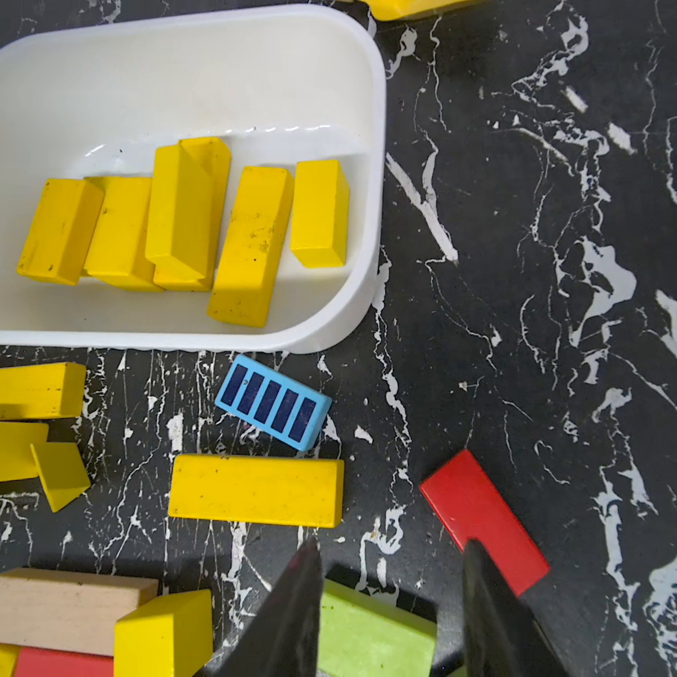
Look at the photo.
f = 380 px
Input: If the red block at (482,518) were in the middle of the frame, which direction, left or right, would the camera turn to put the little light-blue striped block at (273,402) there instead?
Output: left
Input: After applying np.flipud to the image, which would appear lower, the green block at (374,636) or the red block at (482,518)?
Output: the red block
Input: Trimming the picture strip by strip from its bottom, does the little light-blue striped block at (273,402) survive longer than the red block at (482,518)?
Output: yes
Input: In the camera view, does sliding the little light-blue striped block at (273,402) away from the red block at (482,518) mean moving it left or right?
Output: left
